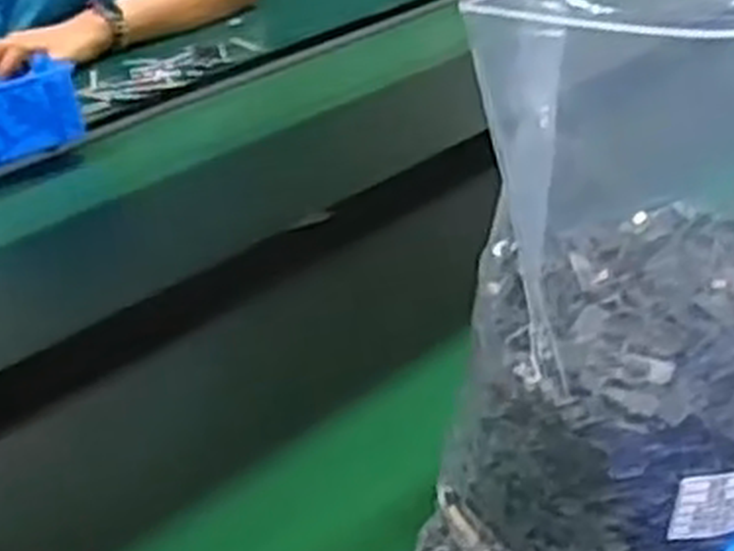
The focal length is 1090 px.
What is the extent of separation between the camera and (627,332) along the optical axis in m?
0.442

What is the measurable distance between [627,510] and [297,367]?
1.099ft

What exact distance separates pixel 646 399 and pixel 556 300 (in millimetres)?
67

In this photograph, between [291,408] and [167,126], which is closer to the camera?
[291,408]

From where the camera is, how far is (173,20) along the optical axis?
1.386m

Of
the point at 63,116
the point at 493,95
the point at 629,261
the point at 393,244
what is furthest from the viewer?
the point at 63,116

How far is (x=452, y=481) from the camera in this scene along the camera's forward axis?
0.507 meters

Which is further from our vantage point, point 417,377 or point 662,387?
point 417,377

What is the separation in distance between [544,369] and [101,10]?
103.4 cm

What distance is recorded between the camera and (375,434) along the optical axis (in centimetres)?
63.7

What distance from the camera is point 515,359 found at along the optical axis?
0.430 meters

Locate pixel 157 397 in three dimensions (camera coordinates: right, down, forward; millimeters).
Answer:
(-140, 82, 730)

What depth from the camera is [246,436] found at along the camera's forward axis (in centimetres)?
67.3

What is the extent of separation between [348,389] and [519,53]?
0.346 meters

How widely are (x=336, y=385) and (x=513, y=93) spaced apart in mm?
348

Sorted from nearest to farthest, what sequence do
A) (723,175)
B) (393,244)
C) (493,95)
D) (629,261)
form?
(493,95), (629,261), (723,175), (393,244)

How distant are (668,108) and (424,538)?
249 mm

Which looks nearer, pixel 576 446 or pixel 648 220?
pixel 576 446

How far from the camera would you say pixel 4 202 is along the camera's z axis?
97.5 centimetres

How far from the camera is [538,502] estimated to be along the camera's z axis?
0.445 m

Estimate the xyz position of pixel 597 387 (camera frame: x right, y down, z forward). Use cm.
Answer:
(8.7, 4.2, 40.6)

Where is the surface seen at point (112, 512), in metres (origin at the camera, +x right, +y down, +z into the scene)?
(-0.148, 0.139, 0.629)

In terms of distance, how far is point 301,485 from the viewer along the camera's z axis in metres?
0.618
